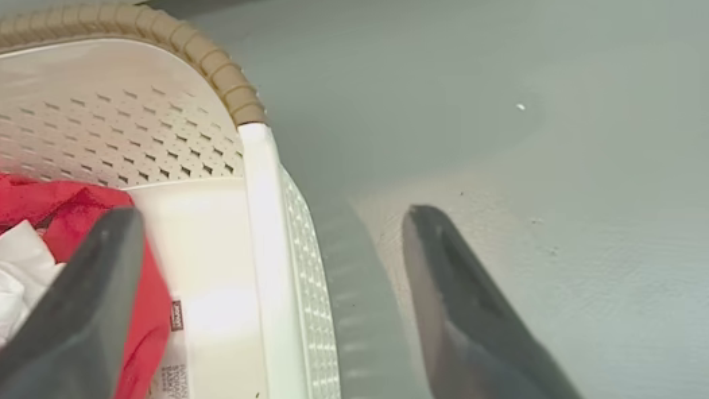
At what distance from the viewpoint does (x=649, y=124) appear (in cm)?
30.3

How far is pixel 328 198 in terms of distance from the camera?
1.086ft

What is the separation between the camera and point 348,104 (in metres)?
0.339

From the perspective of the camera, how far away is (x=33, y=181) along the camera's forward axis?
0.314 meters

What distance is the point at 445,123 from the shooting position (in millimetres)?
325

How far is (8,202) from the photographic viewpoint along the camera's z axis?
30.6 centimetres

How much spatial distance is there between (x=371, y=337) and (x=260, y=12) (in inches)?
7.24

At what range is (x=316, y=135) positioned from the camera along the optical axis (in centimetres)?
33.9

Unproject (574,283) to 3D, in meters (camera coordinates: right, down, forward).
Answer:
(0.094, 0.036, 0.297)

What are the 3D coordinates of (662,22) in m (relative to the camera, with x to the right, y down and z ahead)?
(0.137, -0.079, 0.311)

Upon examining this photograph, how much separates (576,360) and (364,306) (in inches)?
3.69

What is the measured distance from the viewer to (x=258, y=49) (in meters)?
0.359

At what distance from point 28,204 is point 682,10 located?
314 millimetres

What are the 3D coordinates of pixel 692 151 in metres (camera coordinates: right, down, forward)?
(0.143, -0.020, 0.297)

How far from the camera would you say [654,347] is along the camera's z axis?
28.5 cm
